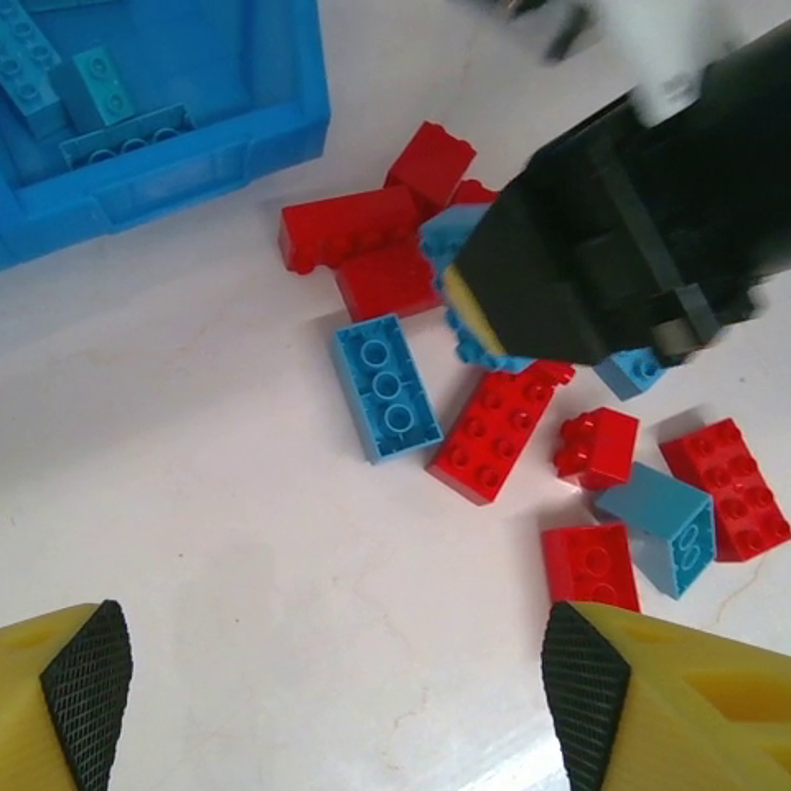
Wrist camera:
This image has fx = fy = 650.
**To put the small red lego at [711, 460] dead centre, is aiming the camera a bit more to the right the correct fix?**
yes

**If you guide a person facing the camera toward the small red lego at [711, 460] by clock directions, with 12 straight ahead, is it closer to 9 o'clock or 3 o'clock?**
9 o'clock

